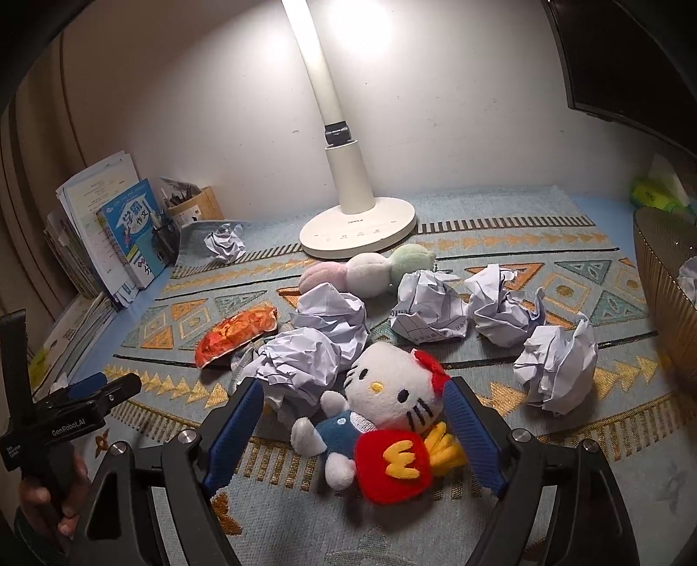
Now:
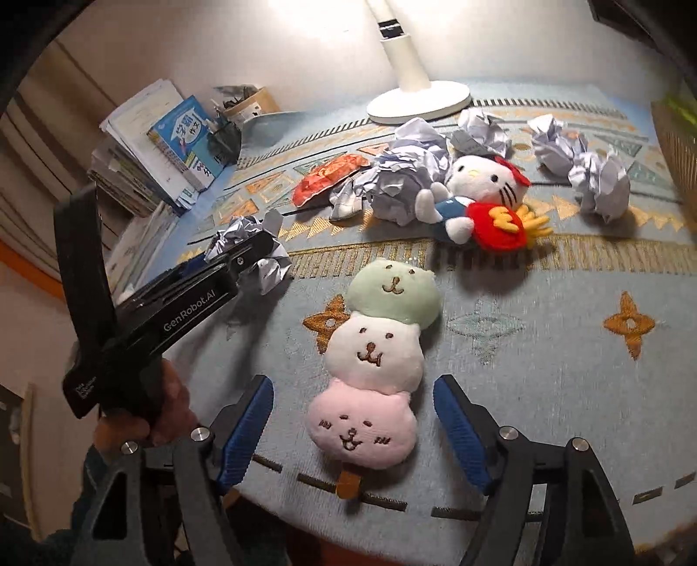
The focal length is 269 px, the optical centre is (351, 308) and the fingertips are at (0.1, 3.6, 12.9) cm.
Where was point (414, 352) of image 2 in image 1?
out of view
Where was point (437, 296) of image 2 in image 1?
[316, 525]
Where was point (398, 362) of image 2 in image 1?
out of view
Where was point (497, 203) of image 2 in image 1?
[402, 430]
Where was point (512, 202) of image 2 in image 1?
[425, 420]
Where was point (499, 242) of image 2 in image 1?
[388, 494]
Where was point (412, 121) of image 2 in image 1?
[323, 283]
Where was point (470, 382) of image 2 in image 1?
out of view
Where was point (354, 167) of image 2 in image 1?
[257, 331]
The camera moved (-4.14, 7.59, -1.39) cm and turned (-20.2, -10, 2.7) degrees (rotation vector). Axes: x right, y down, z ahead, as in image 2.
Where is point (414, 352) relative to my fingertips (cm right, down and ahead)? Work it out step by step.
In image 1: out of view, so can't triangulate
Depth by eye: about 12.3 cm
Right of the camera = (x - centre x) * depth / focal length = (414 - 351) * 12.3 / 269 = 2.9 cm
Down from the camera = (y - centre y) * depth / focal length = (352 - 308) * 12.3 / 269 = 2.0 cm
From the fingertips = (right, down, depth) - fingertips = (2.9, 2.0, 12.3) - (0.1, 3.6, 12.9) = (2.8, -1.6, -0.6) cm
Between the fingers? maybe
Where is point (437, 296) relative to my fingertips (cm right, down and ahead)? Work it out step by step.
In image 1: (316, 525)
Lens distortion: too large to triangulate
Depth by eye: about 13.6 cm
Right of the camera: about 4.5 cm
Down from the camera: about -0.6 cm
From the fingertips = (right, down, depth) - fingertips = (4.5, -0.6, 13.6) - (0.1, 3.6, 12.9) = (4.4, -4.2, 0.7) cm
Between the fingers? no
